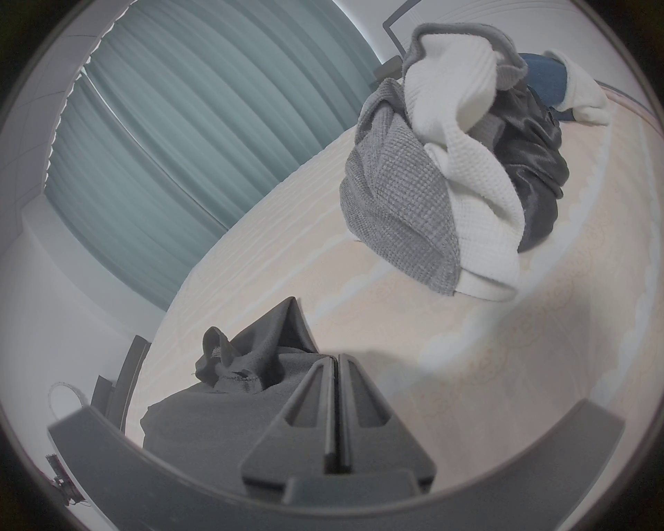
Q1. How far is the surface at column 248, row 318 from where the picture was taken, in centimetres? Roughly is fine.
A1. approximately 21 centimetres

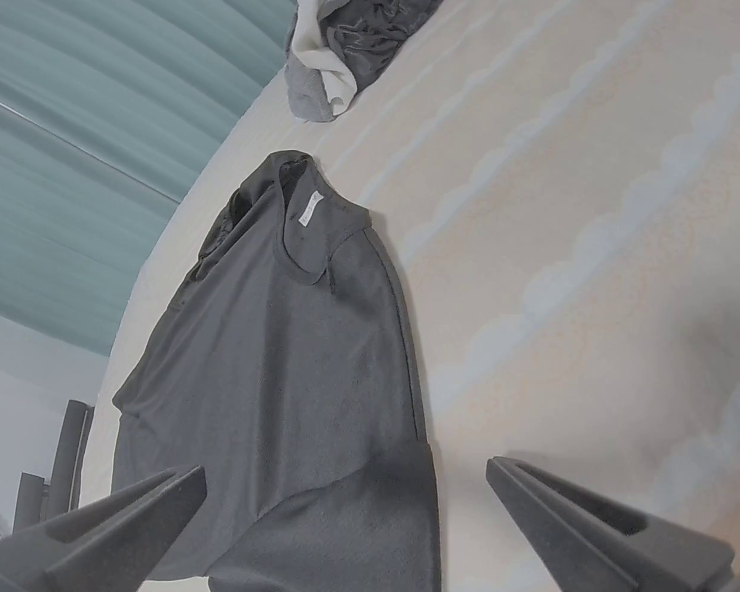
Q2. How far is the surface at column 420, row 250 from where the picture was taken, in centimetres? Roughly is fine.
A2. approximately 17 centimetres

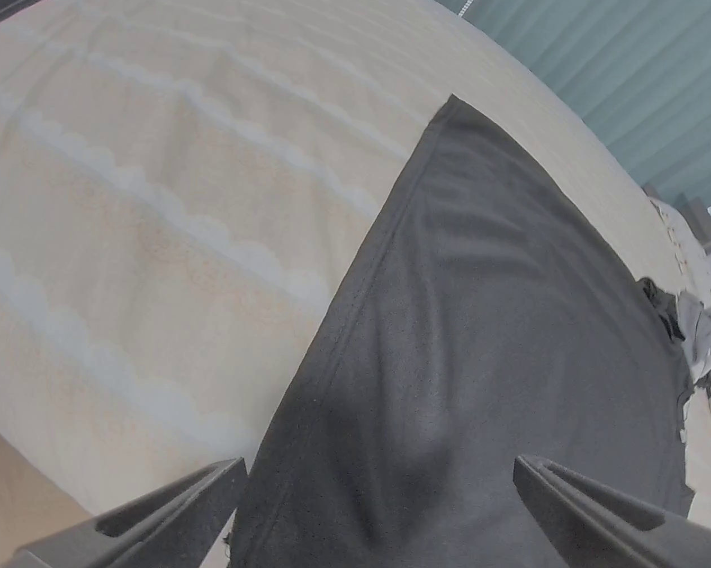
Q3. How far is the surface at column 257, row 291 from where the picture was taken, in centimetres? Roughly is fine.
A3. approximately 13 centimetres

